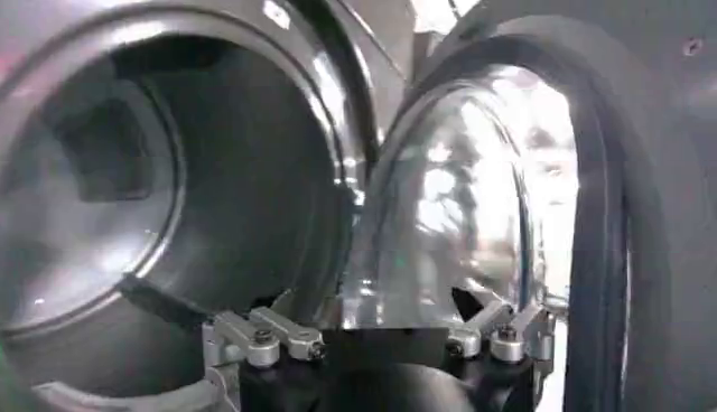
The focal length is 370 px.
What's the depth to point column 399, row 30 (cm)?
~65.2 cm
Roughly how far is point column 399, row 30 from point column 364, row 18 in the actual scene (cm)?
~12.8 cm
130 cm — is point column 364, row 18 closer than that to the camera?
yep
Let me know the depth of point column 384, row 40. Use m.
~0.610 m
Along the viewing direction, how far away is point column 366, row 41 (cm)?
~56.3 cm
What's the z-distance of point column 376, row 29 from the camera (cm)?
~58.3 cm
